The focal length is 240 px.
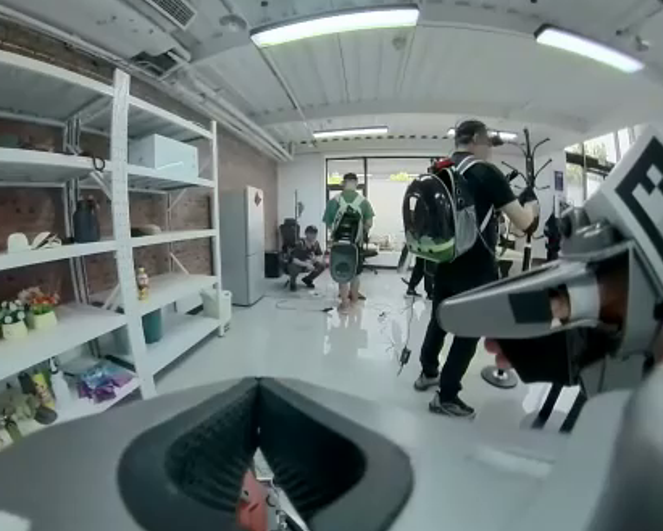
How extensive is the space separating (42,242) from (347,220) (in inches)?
101.64

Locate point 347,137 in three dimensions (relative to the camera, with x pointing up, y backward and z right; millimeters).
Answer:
(2823, -5230, 459)

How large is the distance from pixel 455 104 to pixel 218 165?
348.4cm

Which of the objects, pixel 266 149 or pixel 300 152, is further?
pixel 300 152

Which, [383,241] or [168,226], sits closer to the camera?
[168,226]

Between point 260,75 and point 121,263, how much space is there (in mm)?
2639

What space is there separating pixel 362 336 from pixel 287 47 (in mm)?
2860

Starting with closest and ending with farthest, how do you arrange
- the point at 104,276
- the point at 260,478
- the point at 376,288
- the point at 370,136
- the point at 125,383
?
the point at 260,478 → the point at 125,383 → the point at 104,276 → the point at 376,288 → the point at 370,136

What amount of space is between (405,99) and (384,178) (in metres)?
2.32

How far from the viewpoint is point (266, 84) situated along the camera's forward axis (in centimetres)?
257.6

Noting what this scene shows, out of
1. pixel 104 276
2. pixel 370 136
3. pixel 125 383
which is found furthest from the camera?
pixel 370 136

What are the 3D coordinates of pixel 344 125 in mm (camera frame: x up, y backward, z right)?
(2586, -4284, 341)

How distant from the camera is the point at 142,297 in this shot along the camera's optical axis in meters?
1.16

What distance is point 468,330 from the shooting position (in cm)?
16.2

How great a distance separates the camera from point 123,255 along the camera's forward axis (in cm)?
91.8

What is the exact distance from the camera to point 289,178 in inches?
211.73

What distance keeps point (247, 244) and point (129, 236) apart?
166.3cm

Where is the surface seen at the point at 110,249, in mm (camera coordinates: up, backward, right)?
(83, -839, -1021)

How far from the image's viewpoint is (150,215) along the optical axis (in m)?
1.71

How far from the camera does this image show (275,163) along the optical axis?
509.4 centimetres

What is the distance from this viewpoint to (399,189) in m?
5.54

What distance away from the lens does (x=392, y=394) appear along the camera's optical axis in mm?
1490

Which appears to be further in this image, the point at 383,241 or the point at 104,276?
the point at 383,241
